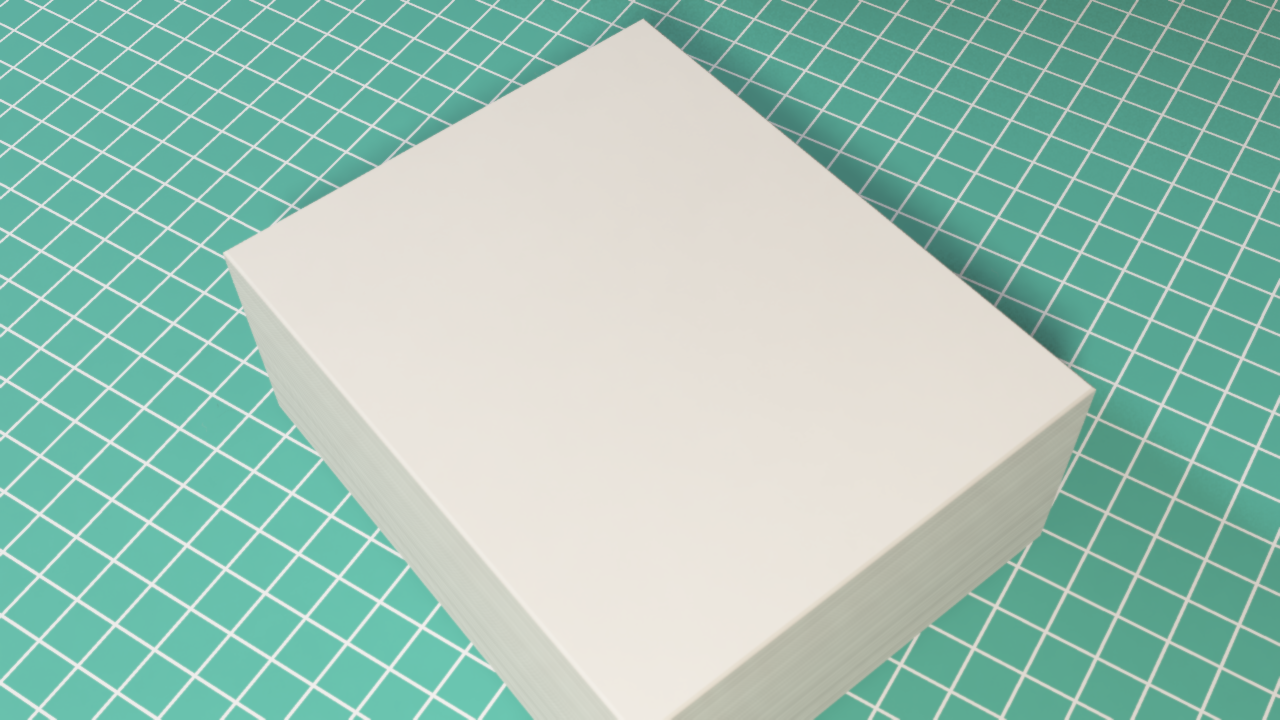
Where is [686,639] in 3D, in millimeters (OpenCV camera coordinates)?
(9, 57, 308)

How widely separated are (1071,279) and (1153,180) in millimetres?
50

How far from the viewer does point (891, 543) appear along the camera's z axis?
32.0 centimetres

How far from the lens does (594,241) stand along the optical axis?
14.62 inches

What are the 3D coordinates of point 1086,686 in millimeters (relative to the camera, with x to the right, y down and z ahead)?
(109, 80, 372)

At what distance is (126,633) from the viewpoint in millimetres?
386

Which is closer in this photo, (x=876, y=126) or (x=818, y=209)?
(x=818, y=209)

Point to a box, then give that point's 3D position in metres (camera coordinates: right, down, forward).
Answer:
(657, 395), at (0.004, 0.008, 0.344)

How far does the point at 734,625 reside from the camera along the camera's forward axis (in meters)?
0.310

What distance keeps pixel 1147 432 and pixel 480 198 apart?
191 mm

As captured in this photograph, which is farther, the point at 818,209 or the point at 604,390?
the point at 818,209

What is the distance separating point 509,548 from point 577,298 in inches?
2.70

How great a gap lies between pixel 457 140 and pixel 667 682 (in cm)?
15.9

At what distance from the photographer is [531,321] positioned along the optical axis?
1.172 ft

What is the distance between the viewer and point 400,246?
372 mm

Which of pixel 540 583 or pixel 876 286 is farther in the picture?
pixel 876 286

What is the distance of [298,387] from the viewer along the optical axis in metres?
0.387

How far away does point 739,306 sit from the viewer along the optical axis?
359 mm
